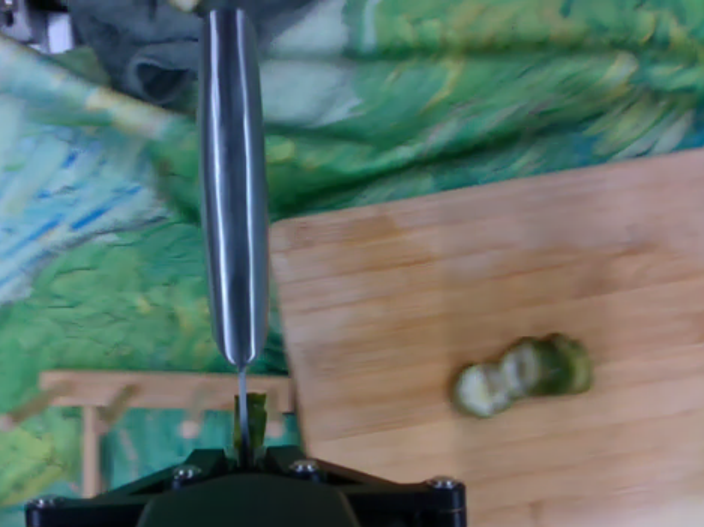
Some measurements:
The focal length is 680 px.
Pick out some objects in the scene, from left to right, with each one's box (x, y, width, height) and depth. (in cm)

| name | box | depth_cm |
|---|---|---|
| dark gray cloth | [65, 0, 250, 105] | 39.6 |
| green cucumber slice | [453, 363, 62, 54] | 41.2 |
| green cucumber slice | [500, 338, 42, 60] | 41.0 |
| green cucumber slice | [530, 339, 43, 57] | 40.3 |
| green cucumber slice | [548, 333, 45, 60] | 40.4 |

